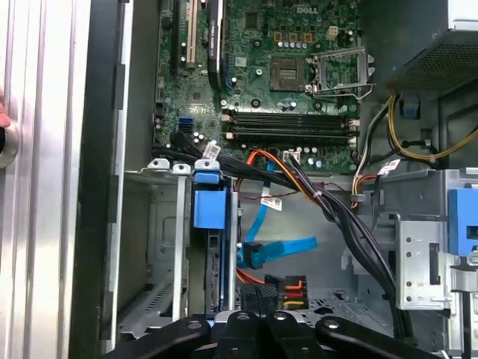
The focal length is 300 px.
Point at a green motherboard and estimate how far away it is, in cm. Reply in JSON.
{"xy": [286, 93], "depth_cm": 35.8}
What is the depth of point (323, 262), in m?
0.363
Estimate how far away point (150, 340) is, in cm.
9.8
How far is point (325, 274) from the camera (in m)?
0.362
